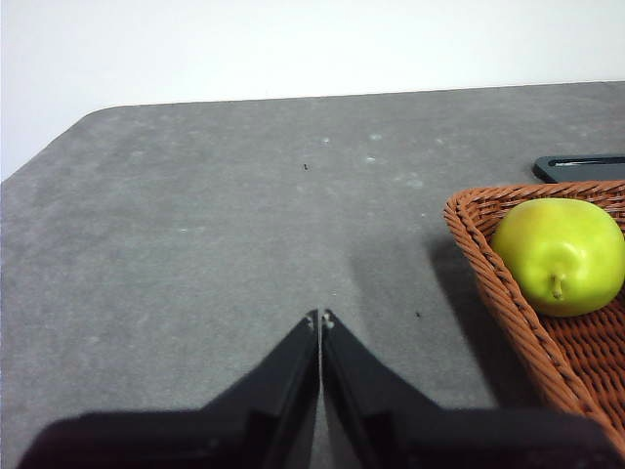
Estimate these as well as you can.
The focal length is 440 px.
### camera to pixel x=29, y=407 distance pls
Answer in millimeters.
Approximately 249 millimeters.

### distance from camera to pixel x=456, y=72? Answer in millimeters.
Approximately 743 millimeters.

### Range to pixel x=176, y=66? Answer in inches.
Approximately 27.6 inches.

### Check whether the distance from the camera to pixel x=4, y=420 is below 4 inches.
No.

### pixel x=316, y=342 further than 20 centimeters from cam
No.

